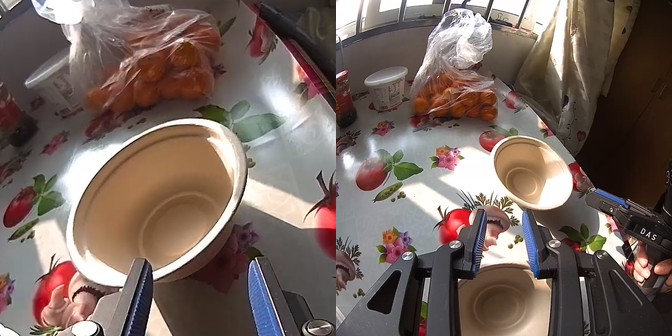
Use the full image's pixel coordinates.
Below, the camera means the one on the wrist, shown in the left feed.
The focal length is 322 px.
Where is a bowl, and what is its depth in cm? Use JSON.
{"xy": [156, 195], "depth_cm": 25.7}
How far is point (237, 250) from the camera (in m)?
0.208
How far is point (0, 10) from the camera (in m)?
0.512
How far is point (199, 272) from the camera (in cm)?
20.9
